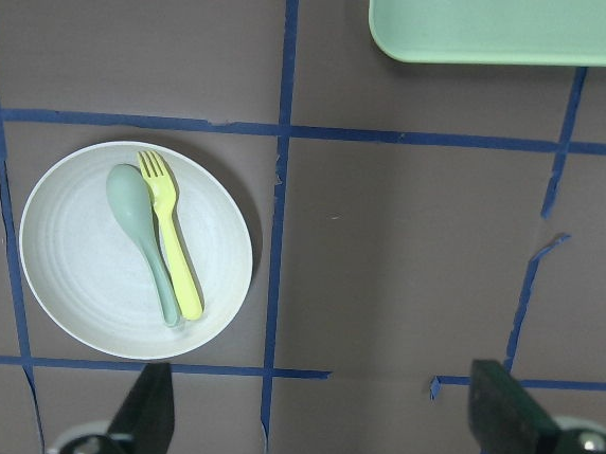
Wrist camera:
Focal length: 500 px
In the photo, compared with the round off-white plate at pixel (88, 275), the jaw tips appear lower.
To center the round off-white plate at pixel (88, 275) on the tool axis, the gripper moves 19.6 centimeters left and 4.3 centimeters down.
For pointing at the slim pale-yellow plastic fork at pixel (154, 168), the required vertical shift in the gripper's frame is up.
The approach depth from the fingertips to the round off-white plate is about 28.5 centimeters.
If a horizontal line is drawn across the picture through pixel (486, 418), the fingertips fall above it.
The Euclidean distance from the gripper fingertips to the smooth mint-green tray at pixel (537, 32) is 36.8 centimeters.
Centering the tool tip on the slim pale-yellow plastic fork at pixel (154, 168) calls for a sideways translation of 12.6 centimeters left.
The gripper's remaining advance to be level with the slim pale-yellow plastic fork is 26.9 centimeters.
